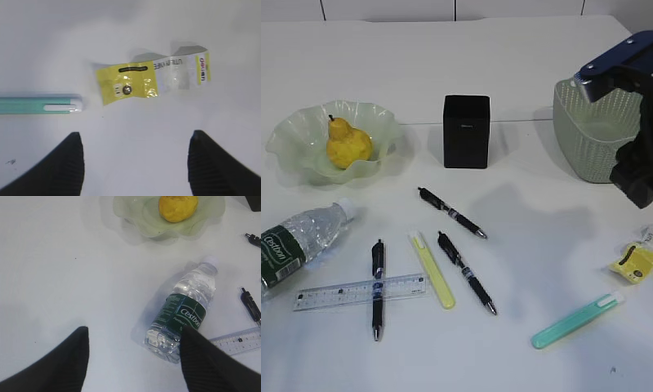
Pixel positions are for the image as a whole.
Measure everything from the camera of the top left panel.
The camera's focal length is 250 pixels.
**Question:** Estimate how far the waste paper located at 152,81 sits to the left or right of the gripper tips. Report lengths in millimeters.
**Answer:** right by 21

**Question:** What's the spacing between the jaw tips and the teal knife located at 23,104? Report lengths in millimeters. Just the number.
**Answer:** 166

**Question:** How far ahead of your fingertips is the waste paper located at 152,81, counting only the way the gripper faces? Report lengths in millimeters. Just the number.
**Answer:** 149

